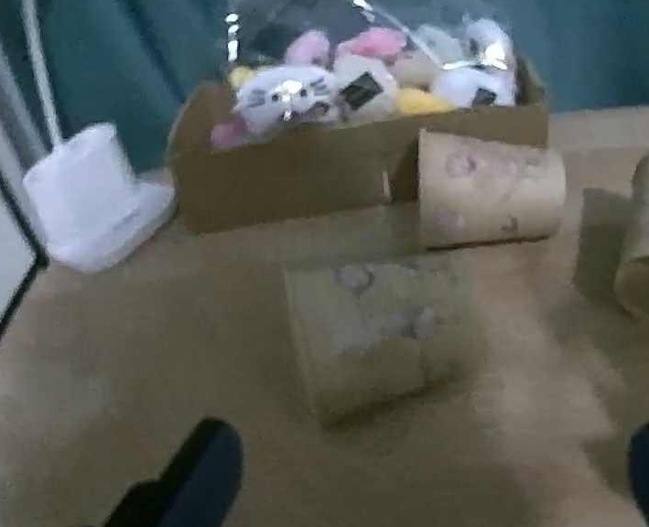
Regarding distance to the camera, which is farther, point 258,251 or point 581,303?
point 258,251

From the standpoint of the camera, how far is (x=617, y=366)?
23.6cm

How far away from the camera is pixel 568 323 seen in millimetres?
264

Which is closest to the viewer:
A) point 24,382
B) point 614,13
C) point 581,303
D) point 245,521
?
point 245,521

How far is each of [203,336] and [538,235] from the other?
203mm

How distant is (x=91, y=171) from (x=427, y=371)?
30.9cm

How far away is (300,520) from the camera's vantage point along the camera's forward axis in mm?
219

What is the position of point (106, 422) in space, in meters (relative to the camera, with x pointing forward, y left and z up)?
(0.286, 0.123, -0.085)

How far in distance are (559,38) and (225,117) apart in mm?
284

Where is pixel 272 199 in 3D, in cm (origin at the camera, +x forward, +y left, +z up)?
(38.2, 3.6, 4.3)

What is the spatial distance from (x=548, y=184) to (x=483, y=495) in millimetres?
171

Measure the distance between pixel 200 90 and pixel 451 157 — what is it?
0.764ft

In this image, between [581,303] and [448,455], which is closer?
[448,455]

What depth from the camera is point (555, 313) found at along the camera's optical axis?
10.73 inches

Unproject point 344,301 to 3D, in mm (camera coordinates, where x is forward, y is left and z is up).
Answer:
(225, -8, -15)

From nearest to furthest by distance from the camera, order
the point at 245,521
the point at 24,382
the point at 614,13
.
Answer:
1. the point at 245,521
2. the point at 24,382
3. the point at 614,13

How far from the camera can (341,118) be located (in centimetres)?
34.4

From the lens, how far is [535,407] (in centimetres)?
23.2

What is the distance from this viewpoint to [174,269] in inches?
15.01

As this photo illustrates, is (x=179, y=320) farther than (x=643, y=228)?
Yes

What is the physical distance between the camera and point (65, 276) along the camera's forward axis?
0.412 meters

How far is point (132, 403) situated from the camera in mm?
293
